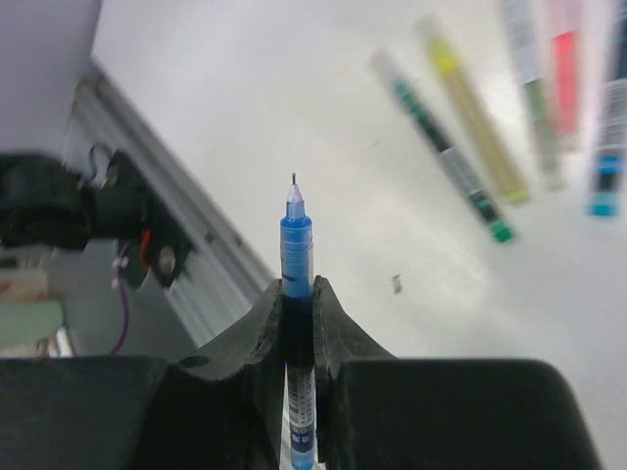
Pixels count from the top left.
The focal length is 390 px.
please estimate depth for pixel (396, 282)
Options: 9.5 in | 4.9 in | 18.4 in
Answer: 9.5 in
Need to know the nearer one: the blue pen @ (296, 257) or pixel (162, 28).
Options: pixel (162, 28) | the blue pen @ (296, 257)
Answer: the blue pen @ (296, 257)
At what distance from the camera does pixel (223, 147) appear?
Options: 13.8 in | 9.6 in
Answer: 13.8 in
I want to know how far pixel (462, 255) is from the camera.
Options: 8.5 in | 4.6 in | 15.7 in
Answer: 8.5 in
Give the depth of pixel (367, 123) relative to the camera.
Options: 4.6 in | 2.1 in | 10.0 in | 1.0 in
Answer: 10.0 in
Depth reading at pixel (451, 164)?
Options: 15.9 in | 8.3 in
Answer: 8.3 in
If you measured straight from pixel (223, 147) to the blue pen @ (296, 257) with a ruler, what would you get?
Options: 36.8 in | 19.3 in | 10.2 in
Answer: 10.2 in
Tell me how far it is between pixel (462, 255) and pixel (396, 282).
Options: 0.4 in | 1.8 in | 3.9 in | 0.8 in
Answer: 1.8 in
